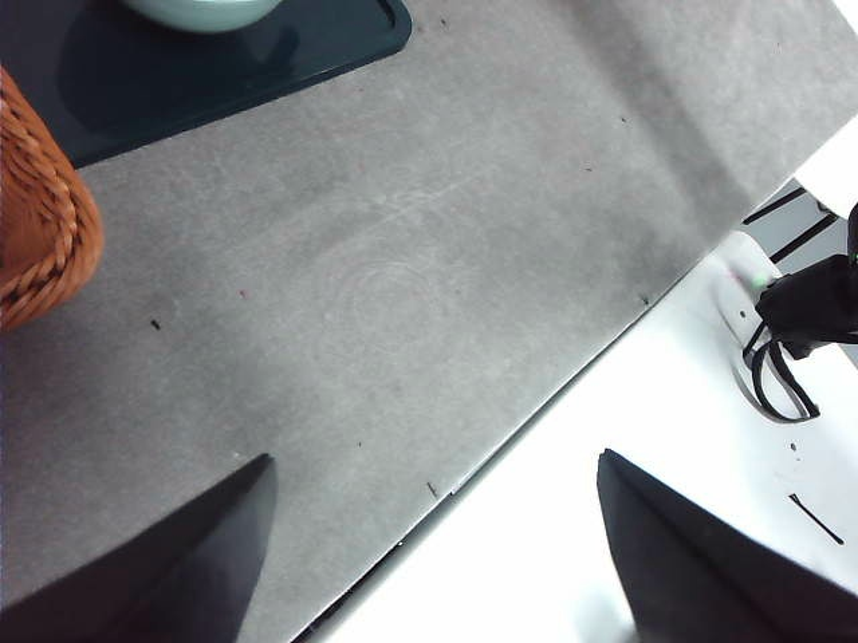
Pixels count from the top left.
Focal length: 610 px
distance gripper fingertips→the tray located at (203,81)? (in centimetres)
approximately 29.5 cm
